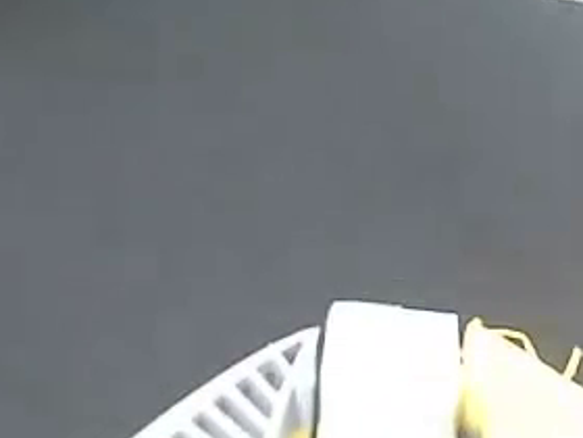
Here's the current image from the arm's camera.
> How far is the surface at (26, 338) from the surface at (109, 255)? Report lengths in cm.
3.8 centimetres
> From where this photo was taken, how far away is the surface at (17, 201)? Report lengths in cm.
33.3 centimetres
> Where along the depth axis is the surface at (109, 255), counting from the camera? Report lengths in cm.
33.7 centimetres
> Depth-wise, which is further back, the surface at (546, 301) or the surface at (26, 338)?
the surface at (546, 301)
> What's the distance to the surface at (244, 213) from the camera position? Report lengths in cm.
35.7 centimetres
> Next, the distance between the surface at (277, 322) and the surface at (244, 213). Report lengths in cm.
4.2 centimetres
